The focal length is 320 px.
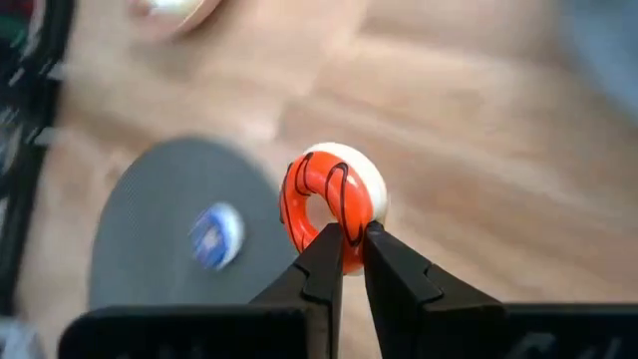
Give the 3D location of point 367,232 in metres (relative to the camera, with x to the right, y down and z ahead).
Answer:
(0.013, 0.016, 0.096)

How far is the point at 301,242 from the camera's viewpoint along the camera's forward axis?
0.394 ft

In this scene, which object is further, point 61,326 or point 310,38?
point 61,326

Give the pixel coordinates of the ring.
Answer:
(348,252)

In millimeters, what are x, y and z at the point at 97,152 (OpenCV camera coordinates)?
(-308, -39, 437)

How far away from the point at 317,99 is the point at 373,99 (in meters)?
0.045

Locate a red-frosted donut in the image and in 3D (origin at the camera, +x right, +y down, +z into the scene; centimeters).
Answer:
(334, 199), at (0.4, 0.6, 10.7)

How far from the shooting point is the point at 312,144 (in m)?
0.236

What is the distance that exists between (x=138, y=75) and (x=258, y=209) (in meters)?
0.260

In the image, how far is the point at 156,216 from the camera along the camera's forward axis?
0.343 meters

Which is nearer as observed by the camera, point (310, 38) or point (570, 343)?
point (570, 343)

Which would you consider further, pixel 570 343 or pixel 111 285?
pixel 111 285

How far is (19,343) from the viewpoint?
529mm

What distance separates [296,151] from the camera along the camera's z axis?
244mm

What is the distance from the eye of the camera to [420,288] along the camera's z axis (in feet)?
0.206

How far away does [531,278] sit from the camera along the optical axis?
0.515 ft

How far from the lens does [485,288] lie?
0.168m

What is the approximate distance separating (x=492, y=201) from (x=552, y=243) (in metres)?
0.032

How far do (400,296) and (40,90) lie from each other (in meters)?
0.664
